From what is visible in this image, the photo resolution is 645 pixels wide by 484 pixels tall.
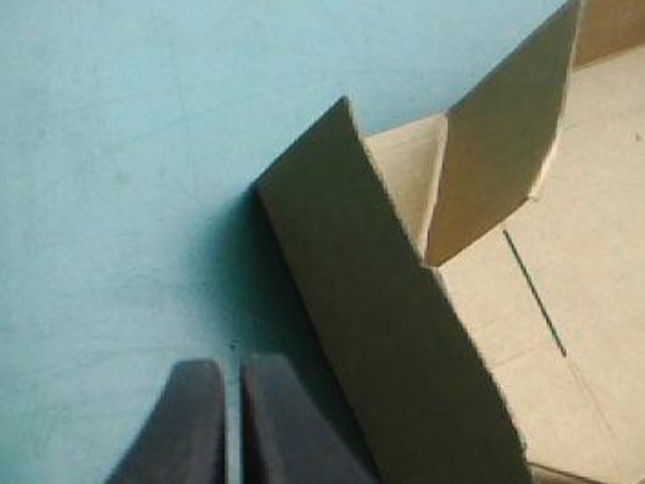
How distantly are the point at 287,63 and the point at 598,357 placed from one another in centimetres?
18.8

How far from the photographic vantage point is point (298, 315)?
376mm

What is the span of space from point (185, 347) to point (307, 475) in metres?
0.272

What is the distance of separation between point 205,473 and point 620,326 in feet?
1.198

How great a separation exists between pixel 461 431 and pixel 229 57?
0.194 meters

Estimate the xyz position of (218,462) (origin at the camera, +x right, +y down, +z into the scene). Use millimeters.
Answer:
(-11, 24, 99)

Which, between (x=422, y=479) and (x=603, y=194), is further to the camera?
(x=603, y=194)

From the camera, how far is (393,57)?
1.418 ft

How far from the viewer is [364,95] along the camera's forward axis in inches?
16.51

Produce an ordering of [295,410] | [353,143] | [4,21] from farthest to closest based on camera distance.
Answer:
[4,21], [353,143], [295,410]

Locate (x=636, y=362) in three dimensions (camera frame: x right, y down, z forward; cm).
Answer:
(13.7, 5.2, 42.3)

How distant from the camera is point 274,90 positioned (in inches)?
15.83

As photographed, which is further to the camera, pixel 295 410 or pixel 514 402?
pixel 514 402

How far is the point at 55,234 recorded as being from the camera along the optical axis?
1.134ft

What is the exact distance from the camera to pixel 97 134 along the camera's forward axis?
36.4 cm

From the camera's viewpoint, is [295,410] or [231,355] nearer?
[295,410]

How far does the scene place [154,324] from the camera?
0.352 metres

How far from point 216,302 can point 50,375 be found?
7.2 cm

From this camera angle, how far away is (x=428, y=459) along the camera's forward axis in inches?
12.72

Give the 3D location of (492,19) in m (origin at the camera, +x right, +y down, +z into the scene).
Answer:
(0.085, -0.112, 0.462)

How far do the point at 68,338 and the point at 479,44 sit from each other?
24.8 centimetres

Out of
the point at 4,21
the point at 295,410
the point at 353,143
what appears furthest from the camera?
the point at 4,21

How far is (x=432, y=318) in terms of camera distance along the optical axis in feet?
0.932
